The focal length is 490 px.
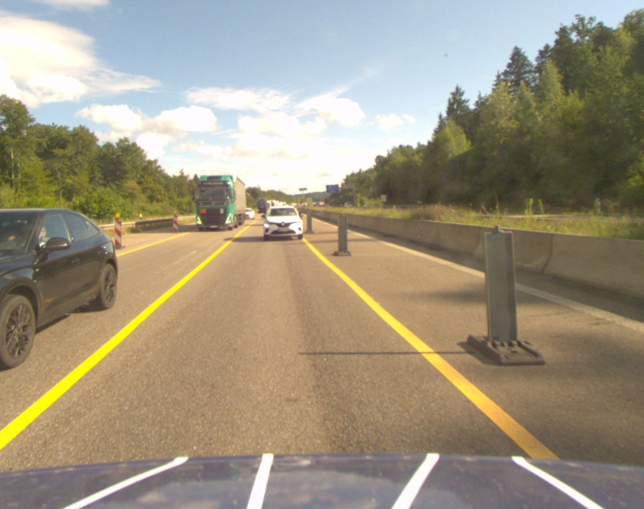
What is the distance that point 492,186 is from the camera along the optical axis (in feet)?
212

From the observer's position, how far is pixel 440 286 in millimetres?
9699

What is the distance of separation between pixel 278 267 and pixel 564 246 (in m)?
6.66

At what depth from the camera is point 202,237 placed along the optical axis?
88.5 feet

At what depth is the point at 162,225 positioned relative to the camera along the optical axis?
40133 millimetres

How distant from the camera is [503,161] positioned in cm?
6068

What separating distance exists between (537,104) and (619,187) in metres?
13.7

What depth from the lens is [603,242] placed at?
30.2 feet

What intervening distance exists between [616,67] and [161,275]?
155ft

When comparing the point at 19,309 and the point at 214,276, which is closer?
the point at 19,309

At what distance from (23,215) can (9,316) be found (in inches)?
1392

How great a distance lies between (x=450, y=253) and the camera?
15491 mm

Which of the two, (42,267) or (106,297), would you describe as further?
(106,297)

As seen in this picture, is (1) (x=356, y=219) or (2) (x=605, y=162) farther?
(2) (x=605, y=162)

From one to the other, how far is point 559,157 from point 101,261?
45103 millimetres

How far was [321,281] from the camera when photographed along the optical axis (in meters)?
10.8

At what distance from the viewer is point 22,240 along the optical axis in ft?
22.8

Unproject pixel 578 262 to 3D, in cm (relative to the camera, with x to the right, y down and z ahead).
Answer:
(454, 9, 943)

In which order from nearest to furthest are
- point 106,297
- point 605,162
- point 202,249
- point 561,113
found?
point 106,297
point 202,249
point 605,162
point 561,113

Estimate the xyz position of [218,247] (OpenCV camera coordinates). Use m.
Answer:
(-4.45, -0.33, 20.04)

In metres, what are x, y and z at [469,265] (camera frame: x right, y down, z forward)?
(3.52, 0.22, 12.60)

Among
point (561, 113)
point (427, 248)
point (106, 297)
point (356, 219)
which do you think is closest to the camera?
point (106, 297)

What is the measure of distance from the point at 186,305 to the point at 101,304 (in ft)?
5.22
